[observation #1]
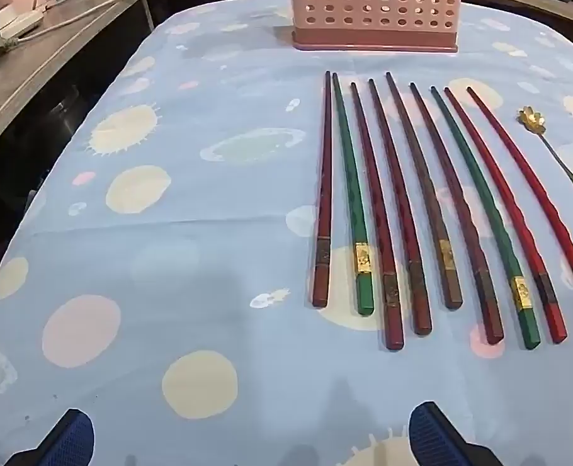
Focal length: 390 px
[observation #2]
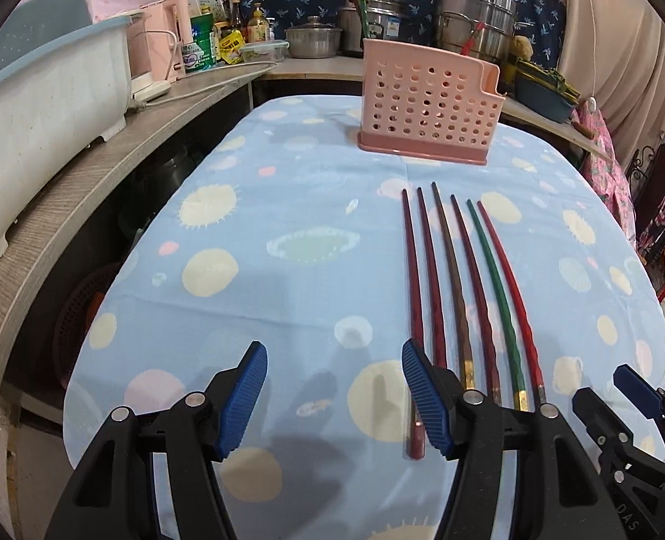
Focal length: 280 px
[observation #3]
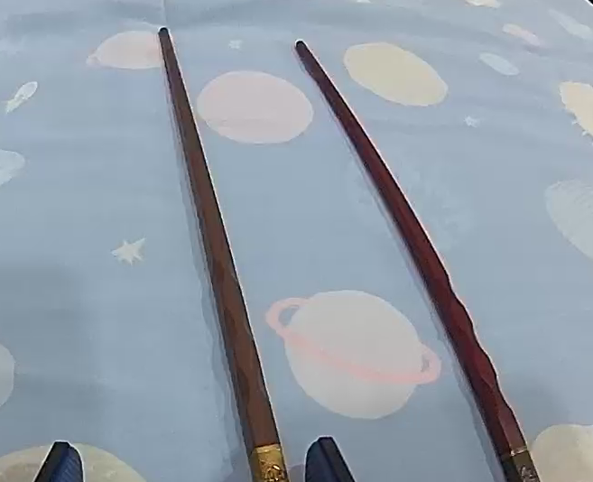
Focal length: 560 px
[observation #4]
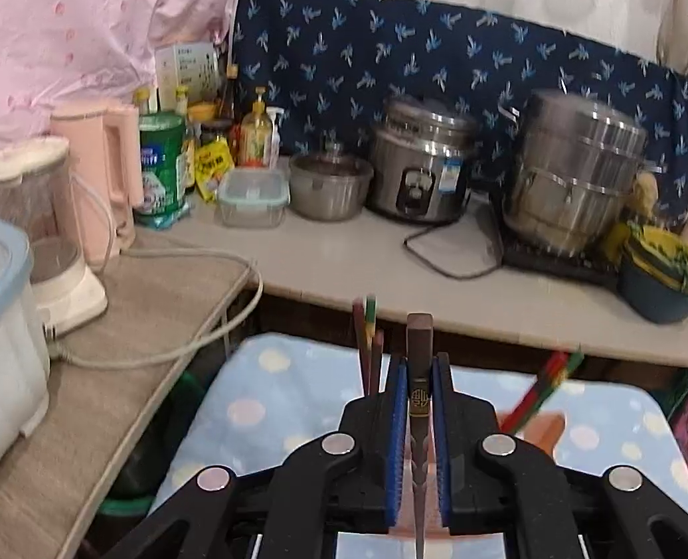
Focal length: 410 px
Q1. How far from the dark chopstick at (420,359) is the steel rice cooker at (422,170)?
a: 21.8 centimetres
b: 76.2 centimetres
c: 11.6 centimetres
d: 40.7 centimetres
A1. b: 76.2 centimetres

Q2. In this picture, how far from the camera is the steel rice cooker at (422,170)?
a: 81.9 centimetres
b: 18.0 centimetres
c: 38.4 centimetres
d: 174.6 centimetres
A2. a: 81.9 centimetres

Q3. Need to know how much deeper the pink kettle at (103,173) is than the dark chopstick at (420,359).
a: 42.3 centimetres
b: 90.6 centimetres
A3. a: 42.3 centimetres

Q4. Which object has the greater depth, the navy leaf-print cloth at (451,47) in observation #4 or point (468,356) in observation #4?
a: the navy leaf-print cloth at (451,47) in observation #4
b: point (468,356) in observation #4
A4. a: the navy leaf-print cloth at (451,47) in observation #4

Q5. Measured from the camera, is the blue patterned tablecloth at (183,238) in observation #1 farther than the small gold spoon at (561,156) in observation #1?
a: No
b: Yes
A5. a: No

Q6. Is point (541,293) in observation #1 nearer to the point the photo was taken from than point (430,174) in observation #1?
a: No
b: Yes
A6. b: Yes

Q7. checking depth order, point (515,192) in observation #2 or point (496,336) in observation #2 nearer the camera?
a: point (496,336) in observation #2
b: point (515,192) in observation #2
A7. a: point (496,336) in observation #2

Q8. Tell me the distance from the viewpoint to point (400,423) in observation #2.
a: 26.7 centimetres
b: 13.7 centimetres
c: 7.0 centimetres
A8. b: 13.7 centimetres

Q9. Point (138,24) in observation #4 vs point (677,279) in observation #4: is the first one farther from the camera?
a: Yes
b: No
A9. a: Yes

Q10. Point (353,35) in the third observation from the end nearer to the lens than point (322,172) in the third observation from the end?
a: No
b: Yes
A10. a: No

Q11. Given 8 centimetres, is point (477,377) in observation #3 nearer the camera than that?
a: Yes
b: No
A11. b: No

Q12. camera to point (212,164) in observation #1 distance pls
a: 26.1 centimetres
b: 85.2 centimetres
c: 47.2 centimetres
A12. a: 26.1 centimetres

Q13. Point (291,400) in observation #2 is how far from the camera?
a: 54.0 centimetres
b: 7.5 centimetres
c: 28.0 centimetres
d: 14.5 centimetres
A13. d: 14.5 centimetres

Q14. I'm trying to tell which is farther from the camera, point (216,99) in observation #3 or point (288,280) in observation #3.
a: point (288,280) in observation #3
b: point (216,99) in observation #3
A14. b: point (216,99) in observation #3

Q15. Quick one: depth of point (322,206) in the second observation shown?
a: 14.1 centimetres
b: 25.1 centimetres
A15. b: 25.1 centimetres

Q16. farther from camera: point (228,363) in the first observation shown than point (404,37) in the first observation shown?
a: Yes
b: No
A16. b: No

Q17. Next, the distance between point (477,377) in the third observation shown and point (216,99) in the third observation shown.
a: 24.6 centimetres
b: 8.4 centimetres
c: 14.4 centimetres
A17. c: 14.4 centimetres

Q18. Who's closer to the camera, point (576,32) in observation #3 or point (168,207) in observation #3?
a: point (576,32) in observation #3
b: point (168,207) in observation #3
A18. b: point (168,207) in observation #3

